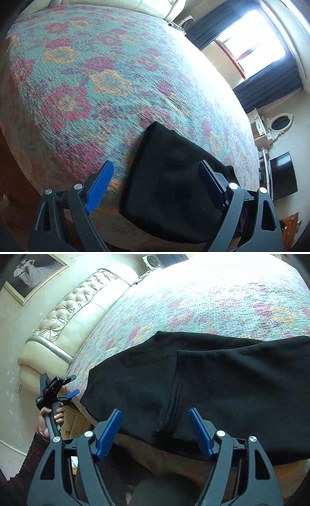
From the viewpoint, the cream tufted headboard near (77,304) is farther than the surface at (208,321) by approximately 24.3 inches.
Looking through the camera, the surface at (136,337) is about 14.1 inches away.
The segment joining the surface at (208,321) and the floral bedspread near (194,308) has a length of 3.2 inches.
The range from the camera to the floral bedspread near (194,308) is 10.3 inches.
From the viewpoint of this photo, the surface at (240,322) is 6.5 inches away.
